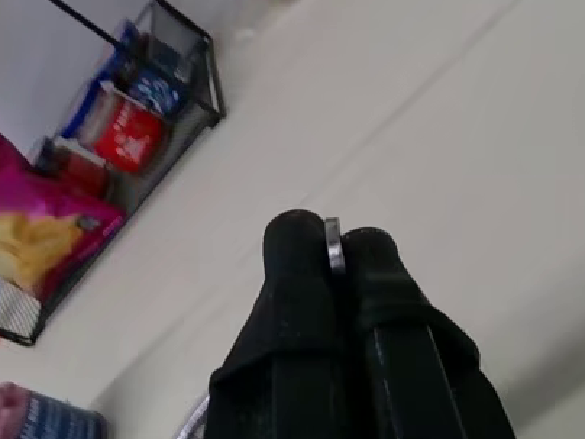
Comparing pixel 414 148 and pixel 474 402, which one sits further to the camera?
pixel 414 148

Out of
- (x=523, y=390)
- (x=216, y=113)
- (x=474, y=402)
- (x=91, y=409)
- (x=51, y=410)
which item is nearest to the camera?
(x=474, y=402)

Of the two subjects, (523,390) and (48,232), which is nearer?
(523,390)

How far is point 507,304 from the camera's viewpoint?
16.4cm

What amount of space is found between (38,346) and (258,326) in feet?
1.67

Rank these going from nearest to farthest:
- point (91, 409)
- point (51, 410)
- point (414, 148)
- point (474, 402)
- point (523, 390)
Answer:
1. point (474, 402)
2. point (523, 390)
3. point (414, 148)
4. point (51, 410)
5. point (91, 409)

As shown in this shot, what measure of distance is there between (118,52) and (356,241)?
432 mm

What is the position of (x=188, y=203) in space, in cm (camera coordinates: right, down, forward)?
(-7.4, -1.1, 40.3)

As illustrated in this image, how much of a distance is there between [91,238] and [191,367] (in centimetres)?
25.6

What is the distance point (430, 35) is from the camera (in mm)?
269

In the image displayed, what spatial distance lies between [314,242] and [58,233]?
0.45 meters

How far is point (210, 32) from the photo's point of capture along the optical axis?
1.670 ft

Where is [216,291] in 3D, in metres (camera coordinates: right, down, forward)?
(-0.041, 0.039, 0.305)

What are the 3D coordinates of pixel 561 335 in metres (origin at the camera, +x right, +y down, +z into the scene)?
(0.069, 0.030, 0.148)

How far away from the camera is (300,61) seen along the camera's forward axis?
0.37m

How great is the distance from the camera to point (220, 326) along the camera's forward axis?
0.933 ft

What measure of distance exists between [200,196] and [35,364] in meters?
0.24

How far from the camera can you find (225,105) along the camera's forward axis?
0.44 m

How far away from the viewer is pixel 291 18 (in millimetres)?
425

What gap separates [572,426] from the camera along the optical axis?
0.442ft

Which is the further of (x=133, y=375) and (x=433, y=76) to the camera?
(x=133, y=375)

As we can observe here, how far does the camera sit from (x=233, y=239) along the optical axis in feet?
1.05

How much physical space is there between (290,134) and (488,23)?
0.13 m
